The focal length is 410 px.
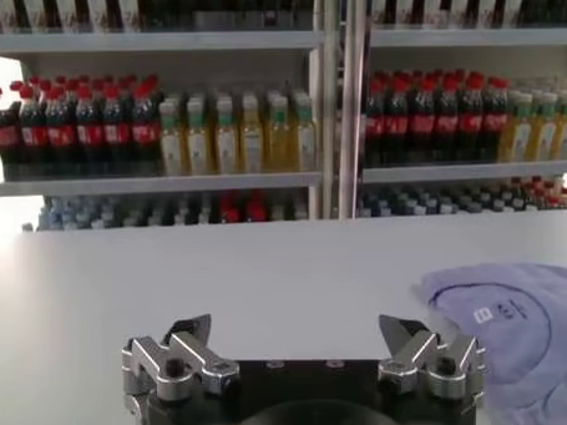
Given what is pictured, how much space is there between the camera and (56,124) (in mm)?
1038

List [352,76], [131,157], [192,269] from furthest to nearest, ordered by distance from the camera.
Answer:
[131,157], [352,76], [192,269]

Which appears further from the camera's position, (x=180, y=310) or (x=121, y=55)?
(x=121, y=55)

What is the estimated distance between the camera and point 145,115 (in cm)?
106.2

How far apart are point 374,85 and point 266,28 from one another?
0.324 m

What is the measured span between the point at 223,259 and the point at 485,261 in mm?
323

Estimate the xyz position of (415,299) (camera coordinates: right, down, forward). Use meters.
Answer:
(0.138, 0.091, 0.432)

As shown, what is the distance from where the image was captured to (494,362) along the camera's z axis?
1.077ft

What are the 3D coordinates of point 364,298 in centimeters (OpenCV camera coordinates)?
(8.5, 9.1, 43.4)

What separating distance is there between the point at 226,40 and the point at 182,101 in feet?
0.711

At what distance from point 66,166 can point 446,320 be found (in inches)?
40.77

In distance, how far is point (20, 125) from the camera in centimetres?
104.2

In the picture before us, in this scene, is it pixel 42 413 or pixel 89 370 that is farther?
pixel 89 370

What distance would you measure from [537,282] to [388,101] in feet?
2.735

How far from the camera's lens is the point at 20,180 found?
3.536 feet

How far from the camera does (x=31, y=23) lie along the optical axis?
1.000 m

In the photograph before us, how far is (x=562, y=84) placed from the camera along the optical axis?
135.2 centimetres

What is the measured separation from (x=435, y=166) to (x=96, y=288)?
98.8cm

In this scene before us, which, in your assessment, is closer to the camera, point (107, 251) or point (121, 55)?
point (107, 251)

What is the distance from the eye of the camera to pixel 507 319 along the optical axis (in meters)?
0.355

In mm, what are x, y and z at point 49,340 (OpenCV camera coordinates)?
(-215, 118, 366)

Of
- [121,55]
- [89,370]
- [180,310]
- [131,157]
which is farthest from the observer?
[121,55]

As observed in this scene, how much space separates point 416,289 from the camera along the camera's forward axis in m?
0.450
